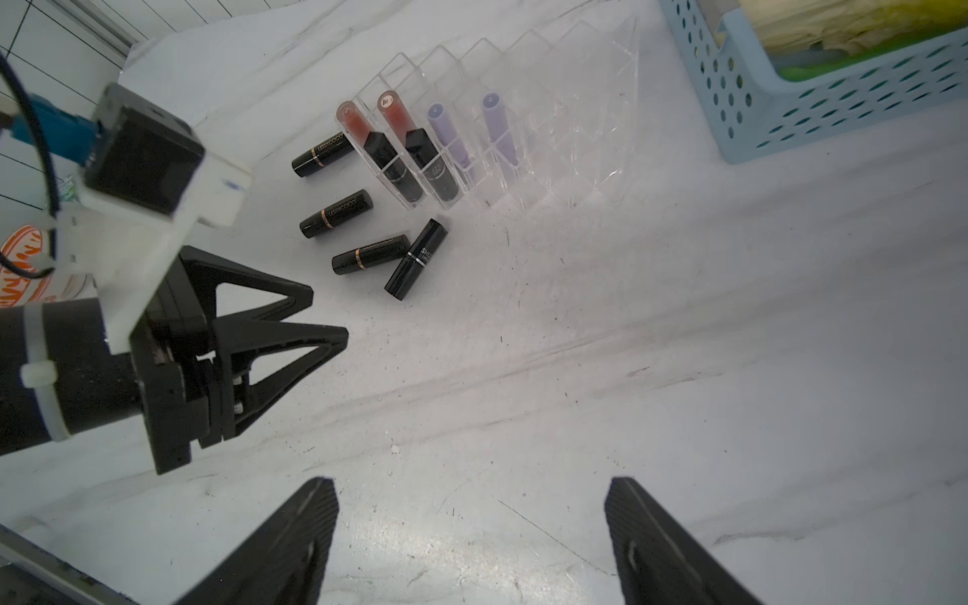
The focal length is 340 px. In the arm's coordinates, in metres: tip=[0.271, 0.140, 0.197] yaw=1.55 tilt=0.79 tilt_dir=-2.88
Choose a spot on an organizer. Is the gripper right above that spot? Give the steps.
Organizer: at (566, 86)
Spot straight below the gripper: (535, 441)
Gap right in the image ≈ 0.045 m
Gap up in the image ≈ 0.303 m
Image right, in the arm's axes = (cos(yaw), sin(yaw)) = (cos(1.55), sin(1.55)) = (0.021, 1.000)
Image up, in the arm's axes = (-sin(yaw), cos(yaw)) = (-1.000, 0.021)
Move = gap right × image right + gap up × image up = 0.045 × (0.021, 1.000) + 0.303 × (-1.000, 0.021) = (-0.302, 0.051) m
New position = tip + move = (0.271, 0.140) + (-0.302, 0.051) = (-0.031, 0.191) m
Length of the move = √((-0.302)² + 0.051²) = 0.306 m
Lined up (within 0.02 m)? 0.306 ≥ 0.02, so no
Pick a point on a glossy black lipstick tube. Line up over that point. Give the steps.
Glossy black lipstick tube: at (431, 236)
Spot straight below the gripper: (535, 441)
Gap right in the image ≈ -0.086 m
Gap up in the image ≈ 0.167 m
Image right, in the arm's axes = (cos(yaw), sin(yaw)) = (cos(1.55), sin(1.55)) = (0.021, 1.000)
Image up, in the arm's axes = (-sin(yaw), cos(yaw)) = (-1.000, 0.021)
Move = gap right × image right + gap up × image up = -0.086 × (0.021, 1.000) + 0.167 × (-1.000, 0.021) = (-0.169, -0.082) m
New position = tip + move = (0.271, 0.140) + (-0.169, -0.082) = (0.102, 0.058) m
Length of the move = √((-0.169)² + (-0.082)²) = 0.188 m
Lined up already (within 0.02 m)? 0.188 ≥ 0.02, so no
